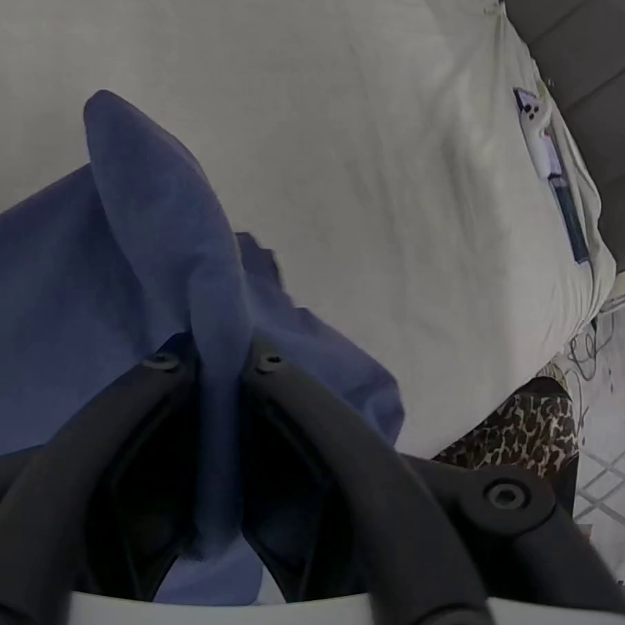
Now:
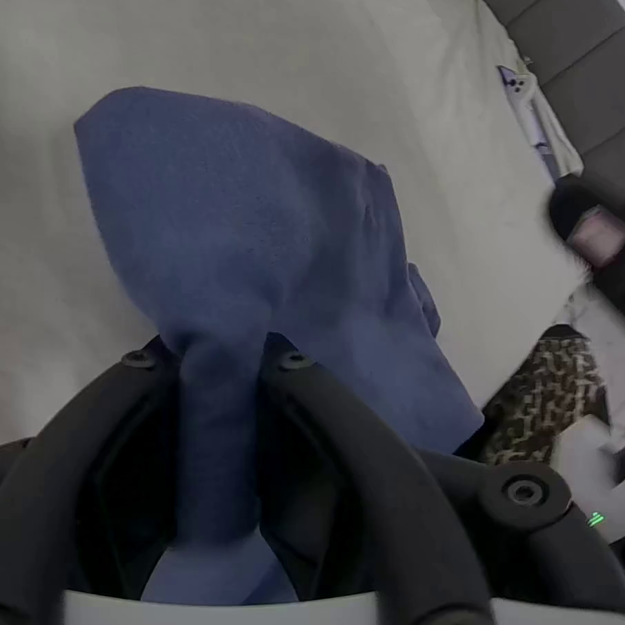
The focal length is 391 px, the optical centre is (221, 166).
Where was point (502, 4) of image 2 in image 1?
[527, 21]
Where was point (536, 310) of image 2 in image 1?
[515, 361]
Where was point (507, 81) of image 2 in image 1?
[522, 106]
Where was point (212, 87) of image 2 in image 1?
hidden
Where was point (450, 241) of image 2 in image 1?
[403, 288]
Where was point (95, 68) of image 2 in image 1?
[28, 113]
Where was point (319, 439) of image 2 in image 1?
on the gripper
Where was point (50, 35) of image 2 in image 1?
out of view
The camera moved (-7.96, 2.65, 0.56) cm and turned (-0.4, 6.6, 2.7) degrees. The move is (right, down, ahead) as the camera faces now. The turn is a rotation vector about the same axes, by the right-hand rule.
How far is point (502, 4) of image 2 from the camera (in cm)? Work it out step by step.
Match in image 1: (527, 21)
Lens distortion: too large to triangulate
Depth by eye ≈ 68.0 cm
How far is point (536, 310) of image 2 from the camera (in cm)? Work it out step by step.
Match in image 1: (515, 361)
Lens distortion: too large to triangulate
Depth by eye ≈ 34.5 cm
